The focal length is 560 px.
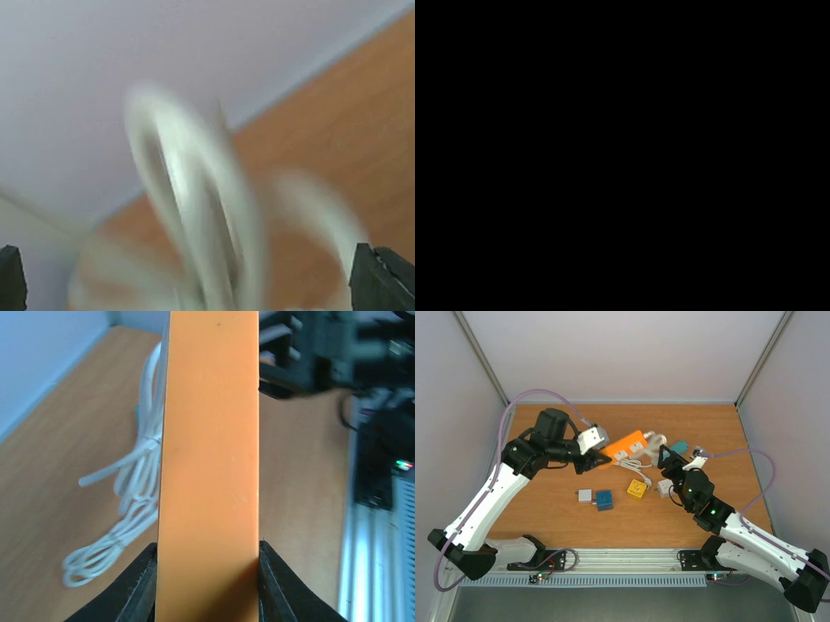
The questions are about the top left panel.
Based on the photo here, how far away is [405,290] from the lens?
7.9 cm

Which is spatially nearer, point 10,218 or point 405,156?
point 405,156

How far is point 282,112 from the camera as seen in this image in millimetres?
660

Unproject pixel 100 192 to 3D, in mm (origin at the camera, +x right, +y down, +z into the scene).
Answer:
(-172, 58, 899)

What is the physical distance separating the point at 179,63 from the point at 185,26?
0.057m

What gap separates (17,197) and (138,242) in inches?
10.65

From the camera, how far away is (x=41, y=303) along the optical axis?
0.905m

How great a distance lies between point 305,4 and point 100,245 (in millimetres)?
481

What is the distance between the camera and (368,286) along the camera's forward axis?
0.301 ft

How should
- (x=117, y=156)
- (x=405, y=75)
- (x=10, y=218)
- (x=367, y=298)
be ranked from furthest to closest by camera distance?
(x=10, y=218)
(x=117, y=156)
(x=405, y=75)
(x=367, y=298)

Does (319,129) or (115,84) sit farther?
(115,84)

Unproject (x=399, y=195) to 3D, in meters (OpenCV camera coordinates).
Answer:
(0.153, 0.031, 0.457)

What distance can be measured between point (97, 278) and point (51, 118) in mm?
237

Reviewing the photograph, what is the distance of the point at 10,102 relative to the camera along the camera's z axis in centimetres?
76.3

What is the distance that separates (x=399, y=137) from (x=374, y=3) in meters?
0.185

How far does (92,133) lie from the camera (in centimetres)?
79.5

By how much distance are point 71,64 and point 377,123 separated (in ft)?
1.265

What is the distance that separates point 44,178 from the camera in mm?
885

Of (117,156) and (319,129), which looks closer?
(319,129)

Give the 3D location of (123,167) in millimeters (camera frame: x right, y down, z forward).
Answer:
(-126, 17, 843)

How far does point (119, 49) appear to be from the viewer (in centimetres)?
67.2

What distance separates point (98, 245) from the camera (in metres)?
0.868

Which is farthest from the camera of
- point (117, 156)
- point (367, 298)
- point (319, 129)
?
point (117, 156)
